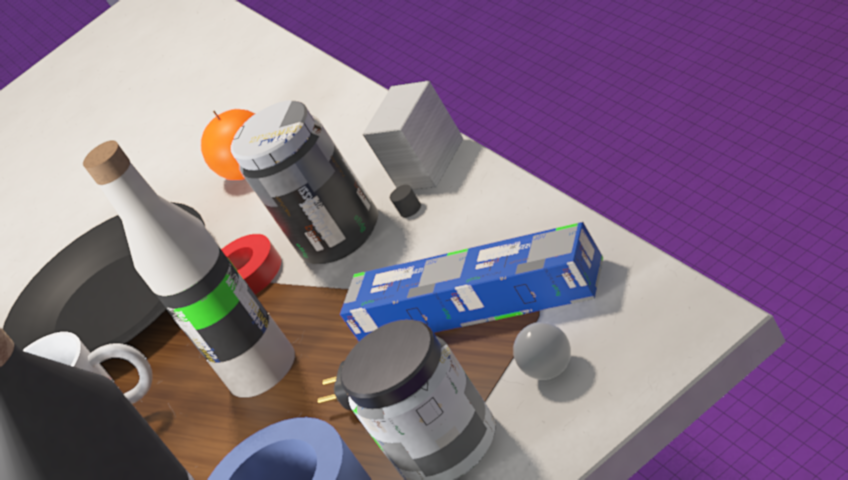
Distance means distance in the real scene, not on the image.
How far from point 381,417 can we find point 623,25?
6.398 feet

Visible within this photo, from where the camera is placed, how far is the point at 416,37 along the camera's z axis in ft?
10.931

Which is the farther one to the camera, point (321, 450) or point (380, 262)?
point (380, 262)

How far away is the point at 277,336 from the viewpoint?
54.18 inches

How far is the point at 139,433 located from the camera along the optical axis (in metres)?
1.029

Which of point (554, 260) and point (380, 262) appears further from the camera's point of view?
point (380, 262)

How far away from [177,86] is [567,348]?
78.0 centimetres

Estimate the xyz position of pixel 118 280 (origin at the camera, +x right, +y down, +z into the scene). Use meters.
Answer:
(-0.277, 0.037, 1.606)

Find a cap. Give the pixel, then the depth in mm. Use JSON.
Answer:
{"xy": [405, 201], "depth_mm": 1455}

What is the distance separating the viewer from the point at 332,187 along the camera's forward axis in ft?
4.689

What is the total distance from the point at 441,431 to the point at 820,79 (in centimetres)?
161.8

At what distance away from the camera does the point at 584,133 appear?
9.263ft

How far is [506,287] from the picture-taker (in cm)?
127.8

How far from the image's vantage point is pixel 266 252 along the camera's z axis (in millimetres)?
1490

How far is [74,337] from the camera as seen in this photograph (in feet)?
4.610

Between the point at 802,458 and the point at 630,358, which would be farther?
the point at 802,458

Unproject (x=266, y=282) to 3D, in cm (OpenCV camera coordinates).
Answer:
(-13.2, 3.6, 148.7)

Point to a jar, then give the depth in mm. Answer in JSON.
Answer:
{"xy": [417, 402], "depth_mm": 1150}

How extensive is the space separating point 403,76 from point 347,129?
64.31 inches
